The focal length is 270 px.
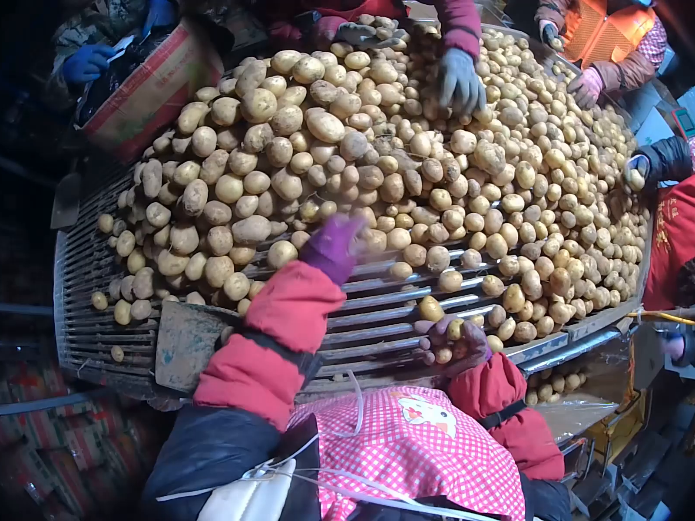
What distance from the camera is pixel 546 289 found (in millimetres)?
445

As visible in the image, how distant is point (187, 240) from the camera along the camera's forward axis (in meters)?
0.46

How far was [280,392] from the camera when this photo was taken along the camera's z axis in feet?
1.04

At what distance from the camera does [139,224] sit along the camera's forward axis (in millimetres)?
522

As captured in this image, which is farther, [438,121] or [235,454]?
[438,121]

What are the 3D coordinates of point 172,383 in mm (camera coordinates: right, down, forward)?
(-365, 254, 427)

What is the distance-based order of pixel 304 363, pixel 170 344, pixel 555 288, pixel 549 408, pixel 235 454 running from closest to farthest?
pixel 235 454 < pixel 304 363 < pixel 555 288 < pixel 170 344 < pixel 549 408

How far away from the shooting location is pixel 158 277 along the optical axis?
0.54m

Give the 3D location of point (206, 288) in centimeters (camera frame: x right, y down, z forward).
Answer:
(-31.4, 6.0, 53.7)

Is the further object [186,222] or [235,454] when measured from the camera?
[186,222]

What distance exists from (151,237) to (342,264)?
0.49 metres

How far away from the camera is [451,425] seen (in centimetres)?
21.6

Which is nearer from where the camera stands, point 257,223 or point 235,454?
point 235,454

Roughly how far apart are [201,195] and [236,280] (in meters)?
0.17

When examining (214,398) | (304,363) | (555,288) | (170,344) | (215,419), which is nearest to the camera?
(215,419)

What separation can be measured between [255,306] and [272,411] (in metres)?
0.14

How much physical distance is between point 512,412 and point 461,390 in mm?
93

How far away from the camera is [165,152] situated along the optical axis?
19.10 inches

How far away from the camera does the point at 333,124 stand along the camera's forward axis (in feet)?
1.38

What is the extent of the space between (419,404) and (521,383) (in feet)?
0.65

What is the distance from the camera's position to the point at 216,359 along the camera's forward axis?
0.955 feet

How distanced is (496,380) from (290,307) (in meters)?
0.32

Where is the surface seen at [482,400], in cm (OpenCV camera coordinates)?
(19.7, 20.2, 31.6)
